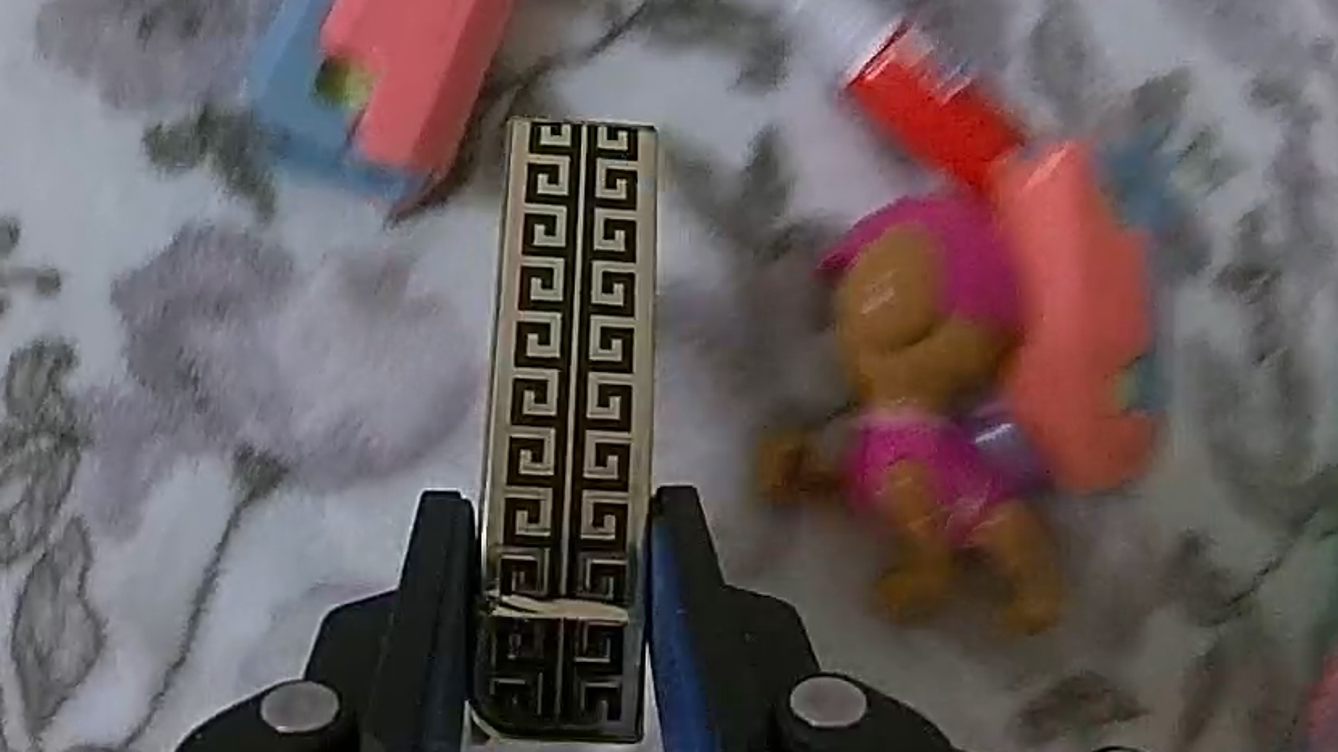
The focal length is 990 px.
The width across the gold patterned box works out to 0.020 m.
The red glue tube appears at a camera distance of 0.197 m.
Between the gold patterned box at (x=564, y=487) and the red glue tube at (x=904, y=87), the distance is 0.124 m.
At full length, the gold patterned box measures close to 0.080 m.
The camera is separated from the gold patterned box by 0.119 m.
